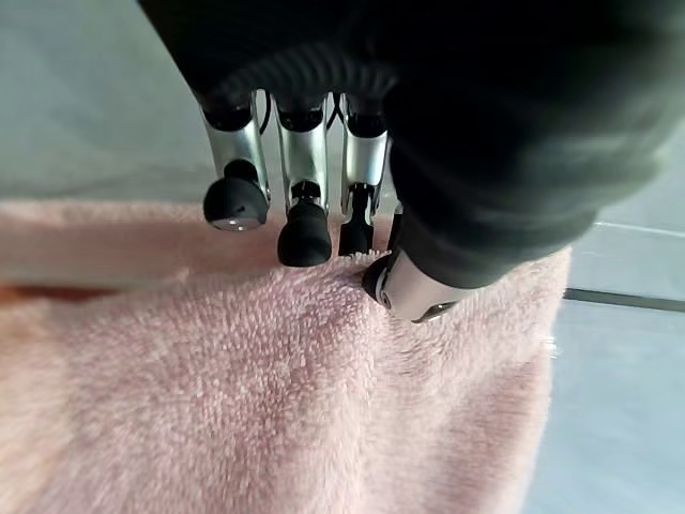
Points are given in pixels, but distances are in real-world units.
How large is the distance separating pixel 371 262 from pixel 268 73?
3.44 inches

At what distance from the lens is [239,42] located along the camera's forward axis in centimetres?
6.4

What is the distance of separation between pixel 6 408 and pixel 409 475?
0.173 metres

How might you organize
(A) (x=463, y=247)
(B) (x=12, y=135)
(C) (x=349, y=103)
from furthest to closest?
(B) (x=12, y=135)
(C) (x=349, y=103)
(A) (x=463, y=247)

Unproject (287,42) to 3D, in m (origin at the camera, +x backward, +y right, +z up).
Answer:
(-0.060, -0.011, 0.042)

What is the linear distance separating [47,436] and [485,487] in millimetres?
193

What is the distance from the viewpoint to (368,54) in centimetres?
5.5

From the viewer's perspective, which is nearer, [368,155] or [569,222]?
[569,222]

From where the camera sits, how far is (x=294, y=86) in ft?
0.258

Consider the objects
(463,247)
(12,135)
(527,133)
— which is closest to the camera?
(527,133)

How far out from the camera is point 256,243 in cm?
16.5

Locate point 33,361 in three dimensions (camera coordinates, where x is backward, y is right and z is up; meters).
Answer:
(-0.145, -0.138, -0.037)

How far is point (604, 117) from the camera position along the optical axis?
0.043m

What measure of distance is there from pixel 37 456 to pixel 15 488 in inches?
0.52

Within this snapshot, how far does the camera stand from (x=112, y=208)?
0.160 m

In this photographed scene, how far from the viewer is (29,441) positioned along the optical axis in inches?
5.45

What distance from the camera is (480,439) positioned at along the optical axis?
149 mm

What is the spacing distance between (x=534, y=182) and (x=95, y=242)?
184 mm

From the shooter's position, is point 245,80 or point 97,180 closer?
point 245,80

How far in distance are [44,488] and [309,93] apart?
0.608ft

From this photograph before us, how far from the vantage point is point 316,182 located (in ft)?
0.493

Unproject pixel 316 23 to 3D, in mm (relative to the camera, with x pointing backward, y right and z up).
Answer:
(-54, -5, 41)

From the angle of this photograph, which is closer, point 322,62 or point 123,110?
point 322,62
